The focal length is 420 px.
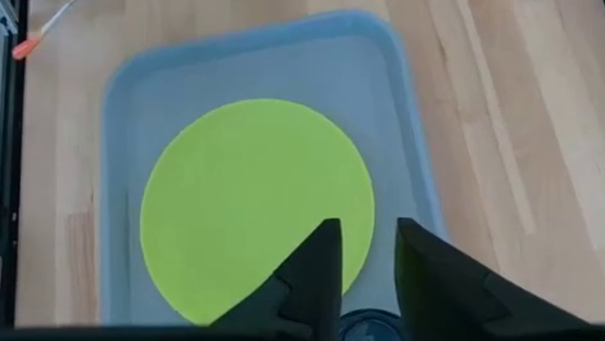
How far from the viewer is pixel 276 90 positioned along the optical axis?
0.494m

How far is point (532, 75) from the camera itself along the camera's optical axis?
44.8 cm

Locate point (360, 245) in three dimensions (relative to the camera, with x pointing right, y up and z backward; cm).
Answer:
(5.8, -7.5, -41.6)

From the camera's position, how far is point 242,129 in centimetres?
47.3

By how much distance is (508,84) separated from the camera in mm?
450

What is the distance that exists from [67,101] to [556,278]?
1.973ft

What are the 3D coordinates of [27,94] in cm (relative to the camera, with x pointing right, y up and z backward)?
(-35.7, 9.9, -56.1)

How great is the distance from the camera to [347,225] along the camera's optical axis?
427 millimetres

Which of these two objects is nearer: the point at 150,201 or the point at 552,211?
the point at 552,211

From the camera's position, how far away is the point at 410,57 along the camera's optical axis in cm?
47.9

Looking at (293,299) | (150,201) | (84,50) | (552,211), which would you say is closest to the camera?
(293,299)

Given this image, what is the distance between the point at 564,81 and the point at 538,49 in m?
0.047

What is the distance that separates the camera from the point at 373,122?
1.521ft

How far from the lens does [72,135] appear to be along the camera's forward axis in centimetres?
53.1

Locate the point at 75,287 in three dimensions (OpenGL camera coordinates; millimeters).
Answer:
(-253, -131, -479)

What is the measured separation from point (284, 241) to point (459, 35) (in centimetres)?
30.9

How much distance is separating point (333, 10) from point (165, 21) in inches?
8.80

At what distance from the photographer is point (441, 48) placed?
0.475m

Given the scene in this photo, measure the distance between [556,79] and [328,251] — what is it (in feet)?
1.530

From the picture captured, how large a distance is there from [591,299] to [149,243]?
0.449 m

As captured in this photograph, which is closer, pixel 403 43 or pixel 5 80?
pixel 403 43

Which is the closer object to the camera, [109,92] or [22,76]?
[109,92]

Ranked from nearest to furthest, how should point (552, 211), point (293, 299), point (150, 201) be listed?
1. point (293, 299)
2. point (552, 211)
3. point (150, 201)
